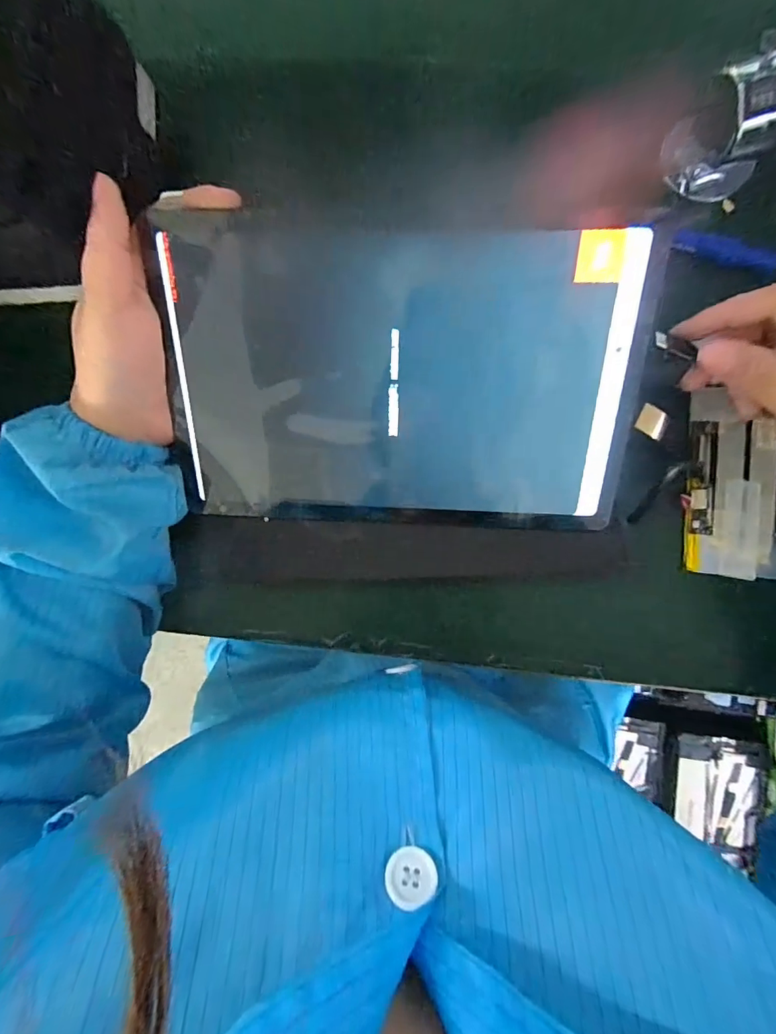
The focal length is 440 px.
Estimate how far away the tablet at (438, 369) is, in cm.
23.0
